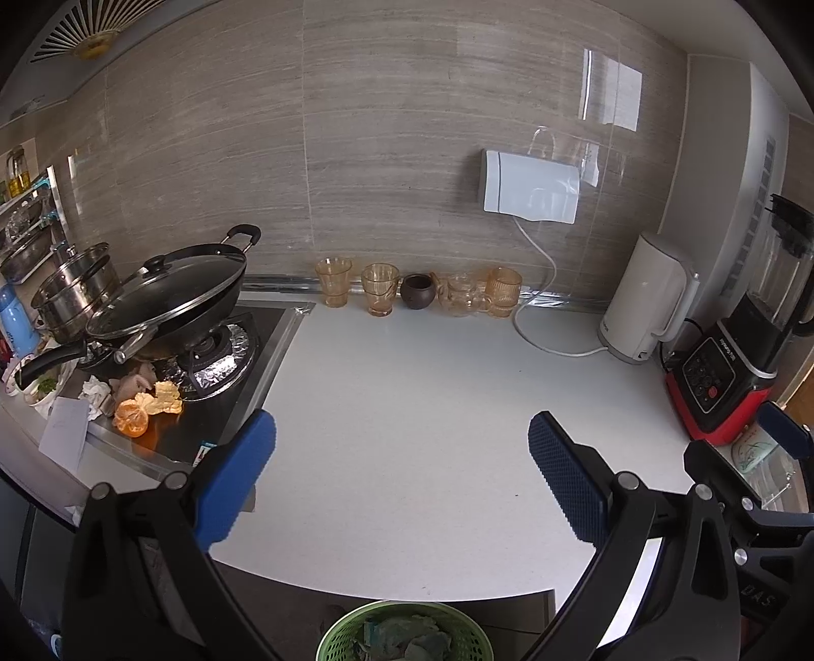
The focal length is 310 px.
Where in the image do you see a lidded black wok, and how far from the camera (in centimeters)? (163, 301), 34.9 cm
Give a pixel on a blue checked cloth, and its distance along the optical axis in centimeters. not found
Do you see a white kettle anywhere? yep
